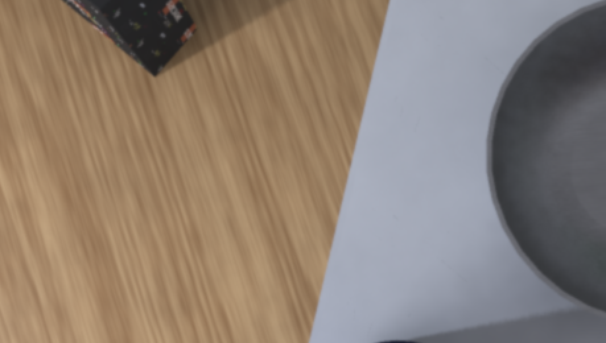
More than 700 millimeters between the camera and point (136, 50)? True or false? Answer: true
i need the depth for point (23, 227)
Answer in millimeters. Answer: 1071
Roughly how far is point (136, 50) from point (81, 308) in the actual scene? Answer in millimeters. Answer: 232
What's the camera depth reading for point (81, 308)? Answer in millimeters. Answer: 1057
What's the distance from my viewpoint to point (145, 20)? Answer in millimeters. Answer: 967
how far away is point (135, 29) from the camera in this shot
Answer in millimeters. Answer: 962
How much distance separates the camera from point (170, 46)? Answer in millimeters. Answer: 1061
At what distance from the camera does point (365, 46) appear? Answer in millimeters. Answer: 1075
